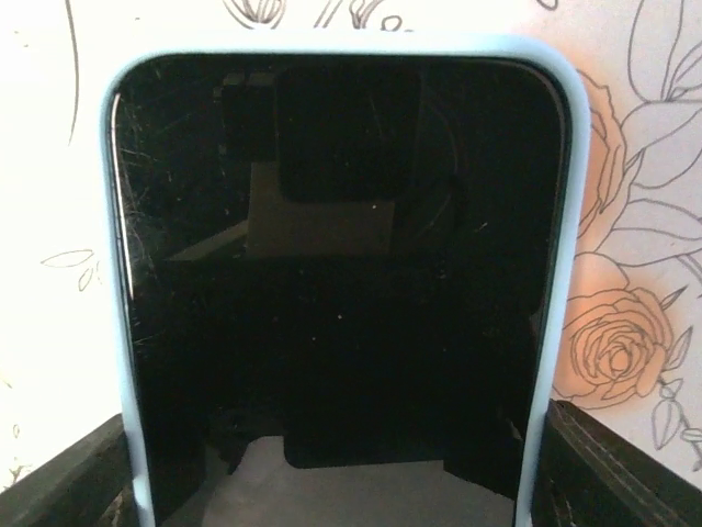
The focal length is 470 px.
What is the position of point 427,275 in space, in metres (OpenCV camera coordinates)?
(0.013, 0.002, 0.084)

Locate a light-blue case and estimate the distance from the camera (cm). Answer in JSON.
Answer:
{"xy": [555, 275], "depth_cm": 8.5}

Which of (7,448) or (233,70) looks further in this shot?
(7,448)

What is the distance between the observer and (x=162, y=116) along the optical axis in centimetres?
7.4

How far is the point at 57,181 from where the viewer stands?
81mm

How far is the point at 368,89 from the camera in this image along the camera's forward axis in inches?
2.96

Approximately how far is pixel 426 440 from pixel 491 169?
52mm

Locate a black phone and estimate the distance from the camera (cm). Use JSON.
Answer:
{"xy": [336, 242], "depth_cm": 8.1}

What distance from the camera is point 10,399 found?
3.60 inches

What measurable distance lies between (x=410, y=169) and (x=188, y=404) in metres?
0.06

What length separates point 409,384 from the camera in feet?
0.29

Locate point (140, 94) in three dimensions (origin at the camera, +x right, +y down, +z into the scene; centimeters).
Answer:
(-3.3, -2.7, 7.3)

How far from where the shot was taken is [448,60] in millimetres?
75

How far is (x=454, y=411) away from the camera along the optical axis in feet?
0.29

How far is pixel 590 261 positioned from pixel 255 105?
0.221ft

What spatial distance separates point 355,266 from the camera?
0.271ft

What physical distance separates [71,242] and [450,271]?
6.9 cm
